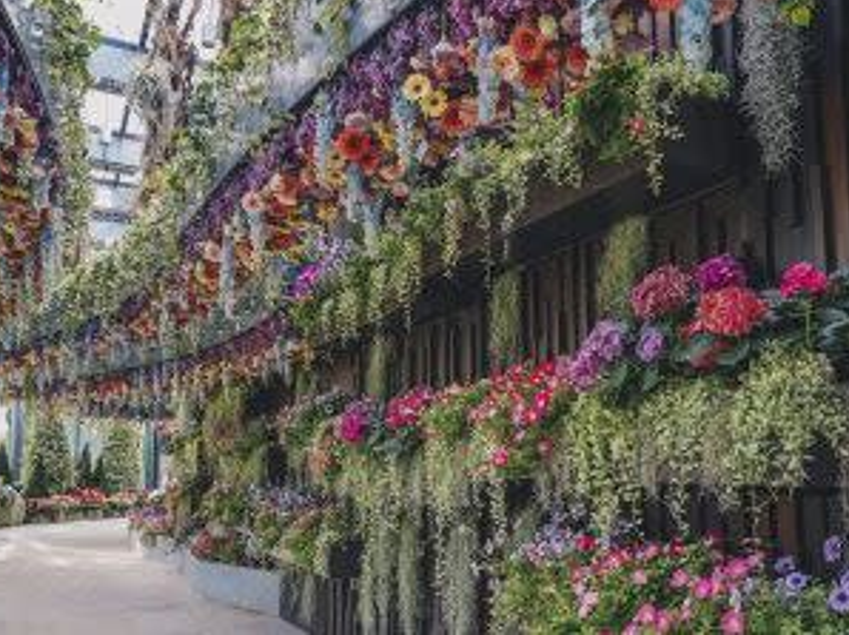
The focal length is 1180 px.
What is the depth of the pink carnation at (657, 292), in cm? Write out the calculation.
Edge pixels: (630, 293), (692, 292)
True size ≈ 17.9 cm
Size in pixels = √((692 − 630)² + (293 − 292)²) = 62 px
Distance from the camera = focal length × true size / size in pixels = 1180 × 17.9 / 62 = 340.7 cm
